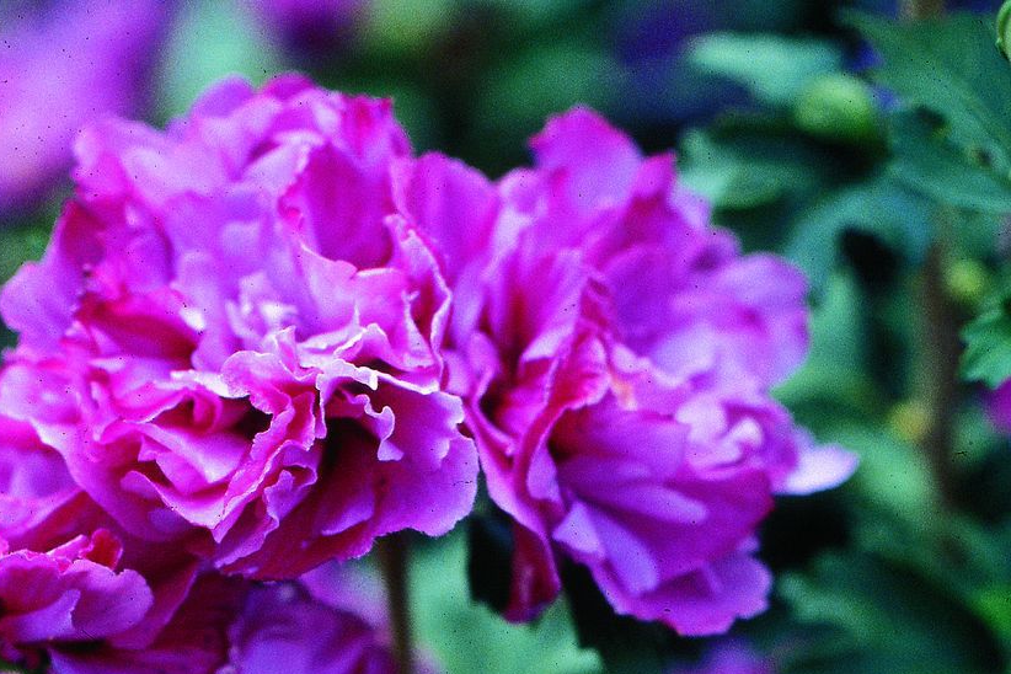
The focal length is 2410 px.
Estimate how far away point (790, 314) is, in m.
0.357
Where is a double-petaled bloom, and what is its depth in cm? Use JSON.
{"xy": [619, 374], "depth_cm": 32.9}
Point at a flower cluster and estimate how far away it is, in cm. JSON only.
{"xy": [284, 456], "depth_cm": 30.5}
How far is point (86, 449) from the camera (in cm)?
30.9
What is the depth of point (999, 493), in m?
0.443
